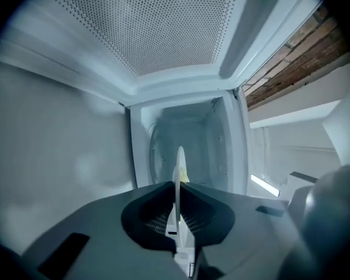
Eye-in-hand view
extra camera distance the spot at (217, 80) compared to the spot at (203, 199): 6.3cm
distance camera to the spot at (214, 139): 32.0cm
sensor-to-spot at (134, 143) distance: 19.8cm
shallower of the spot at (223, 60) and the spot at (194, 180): The spot at (223, 60)
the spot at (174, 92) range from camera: 16.4cm
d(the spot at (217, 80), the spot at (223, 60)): 4.3cm
